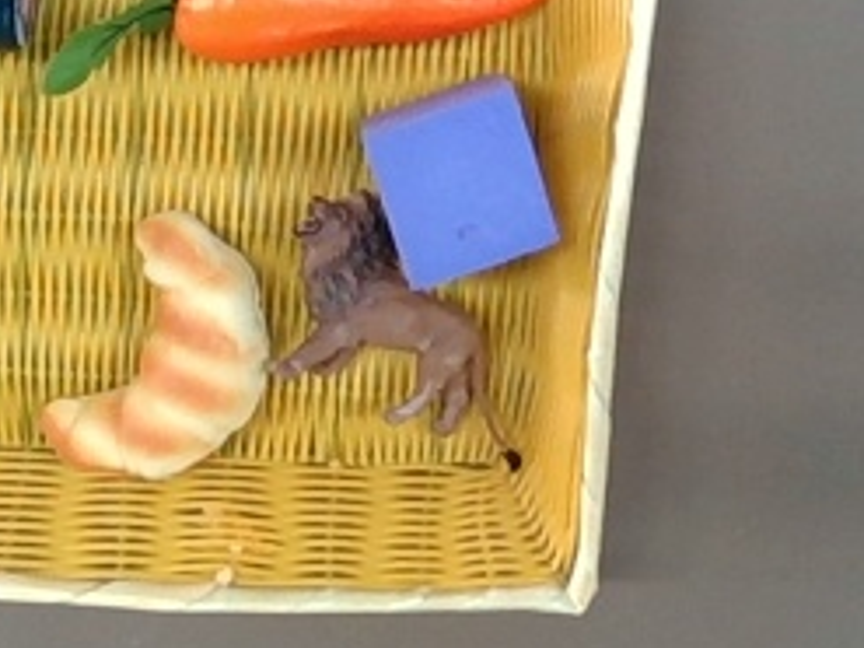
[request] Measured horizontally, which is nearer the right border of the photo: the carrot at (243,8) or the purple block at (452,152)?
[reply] the purple block
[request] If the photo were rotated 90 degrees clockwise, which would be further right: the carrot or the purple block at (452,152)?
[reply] the carrot
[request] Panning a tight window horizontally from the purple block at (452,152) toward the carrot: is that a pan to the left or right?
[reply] left
